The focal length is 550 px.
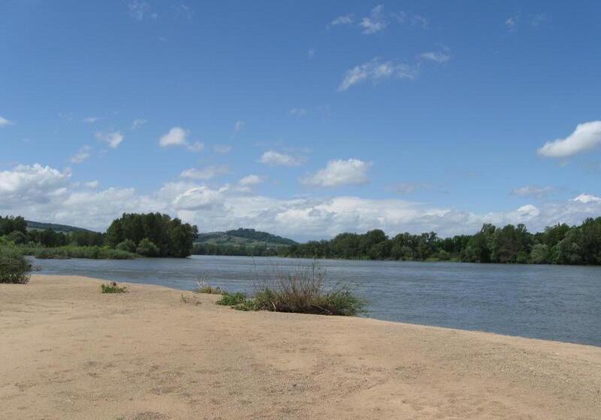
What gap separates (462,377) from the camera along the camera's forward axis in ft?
25.0

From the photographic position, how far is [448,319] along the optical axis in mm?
22250

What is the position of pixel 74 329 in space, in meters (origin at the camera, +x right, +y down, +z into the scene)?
(-4.51, 2.39, 10.89)

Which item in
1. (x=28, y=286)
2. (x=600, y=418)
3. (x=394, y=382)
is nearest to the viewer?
(x=600, y=418)

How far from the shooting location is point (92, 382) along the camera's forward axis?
23.6 ft

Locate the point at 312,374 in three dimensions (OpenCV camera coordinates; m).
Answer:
(0.17, 2.40, 7.94)

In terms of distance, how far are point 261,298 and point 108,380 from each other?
9.50m

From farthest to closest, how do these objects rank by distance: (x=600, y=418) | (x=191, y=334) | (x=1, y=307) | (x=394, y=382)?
1. (x=1, y=307)
2. (x=191, y=334)
3. (x=394, y=382)
4. (x=600, y=418)

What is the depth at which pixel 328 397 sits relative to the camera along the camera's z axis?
6859mm

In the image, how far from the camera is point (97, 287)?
22.4 metres

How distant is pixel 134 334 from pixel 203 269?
5579cm

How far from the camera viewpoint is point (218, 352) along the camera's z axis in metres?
9.27

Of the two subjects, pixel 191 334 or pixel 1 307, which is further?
pixel 1 307

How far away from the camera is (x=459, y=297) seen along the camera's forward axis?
33.6 meters

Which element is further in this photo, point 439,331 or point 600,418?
point 439,331

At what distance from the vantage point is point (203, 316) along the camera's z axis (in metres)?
13.9

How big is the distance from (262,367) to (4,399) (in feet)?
11.4

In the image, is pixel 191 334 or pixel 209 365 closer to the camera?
pixel 209 365

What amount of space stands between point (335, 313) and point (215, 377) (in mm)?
9244

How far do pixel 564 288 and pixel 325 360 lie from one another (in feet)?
130

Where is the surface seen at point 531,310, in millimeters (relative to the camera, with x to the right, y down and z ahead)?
(11552, 5015, 27281)

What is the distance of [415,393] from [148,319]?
25.2 ft

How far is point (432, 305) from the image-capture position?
1093 inches
